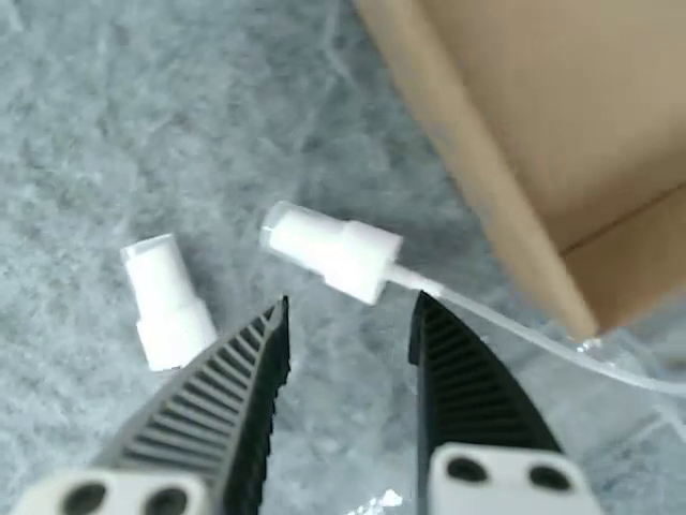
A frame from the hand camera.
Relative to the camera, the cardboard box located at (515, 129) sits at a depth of 14.5 centimetres.
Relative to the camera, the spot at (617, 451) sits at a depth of 17.5 centimetres.
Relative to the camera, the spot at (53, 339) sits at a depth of 16.5 centimetres.
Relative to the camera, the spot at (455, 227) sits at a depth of 15.3 centimetres.
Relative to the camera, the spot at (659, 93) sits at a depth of 14.1 centimetres.
